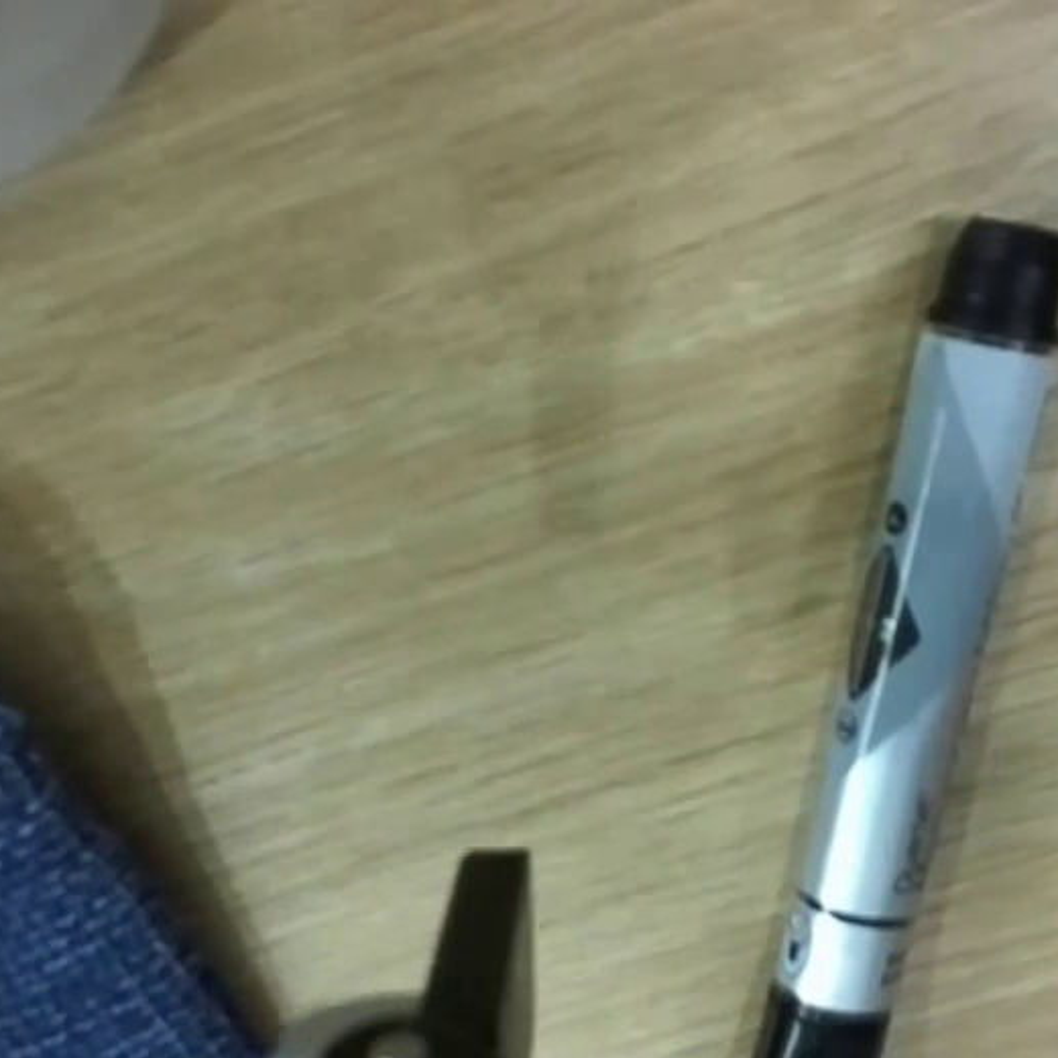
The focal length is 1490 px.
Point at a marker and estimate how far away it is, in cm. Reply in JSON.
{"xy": [975, 379], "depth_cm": 16.6}
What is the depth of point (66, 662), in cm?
19.4
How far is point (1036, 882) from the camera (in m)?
0.205
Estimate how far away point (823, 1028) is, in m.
0.193
